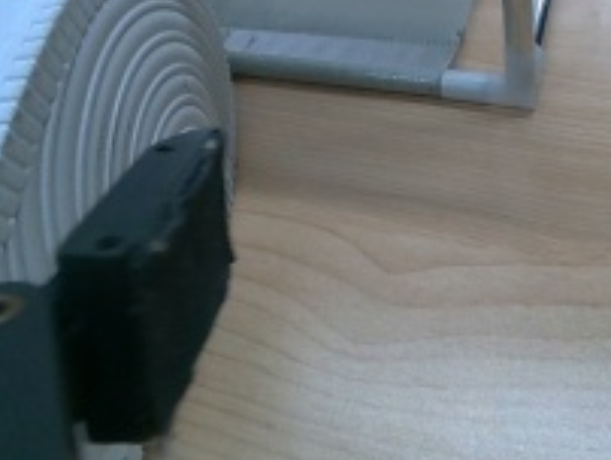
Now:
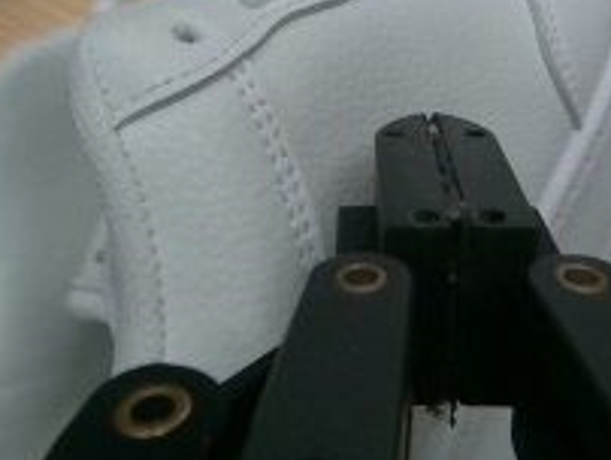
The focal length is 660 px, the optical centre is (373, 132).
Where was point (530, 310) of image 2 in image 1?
on the gripper
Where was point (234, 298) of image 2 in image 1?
out of view
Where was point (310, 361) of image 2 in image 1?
on the gripper
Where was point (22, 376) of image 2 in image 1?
out of view
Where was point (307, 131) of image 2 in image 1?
out of view
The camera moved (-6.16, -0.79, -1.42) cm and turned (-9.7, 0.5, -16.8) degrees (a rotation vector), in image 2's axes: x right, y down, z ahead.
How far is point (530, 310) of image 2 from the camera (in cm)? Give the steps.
Match in image 1: it moves with the camera, so can't triangulate
Depth by eye ≈ 7.1 cm
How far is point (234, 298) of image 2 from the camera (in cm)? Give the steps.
Match in image 1: out of view, so can't triangulate
Depth by eye ≈ 9.8 cm
